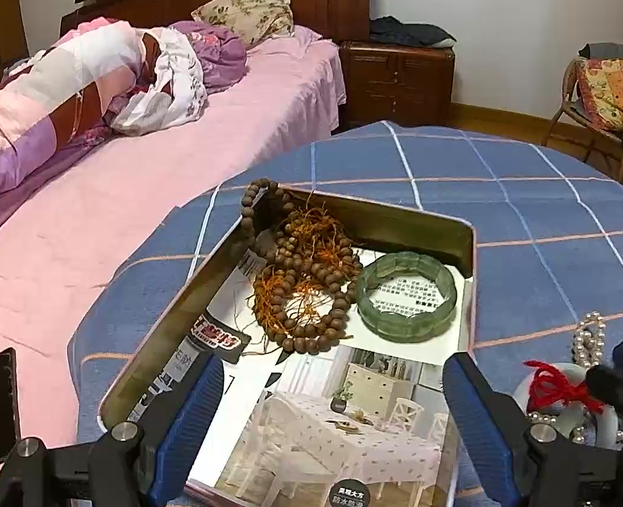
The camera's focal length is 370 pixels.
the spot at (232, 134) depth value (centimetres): 81.1
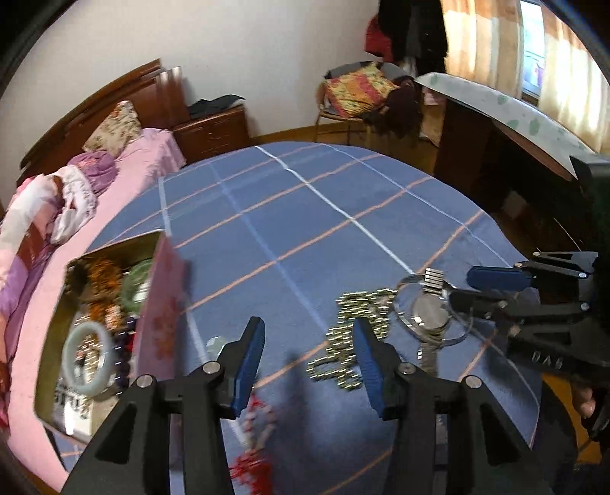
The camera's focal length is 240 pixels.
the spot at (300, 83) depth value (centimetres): 163.7
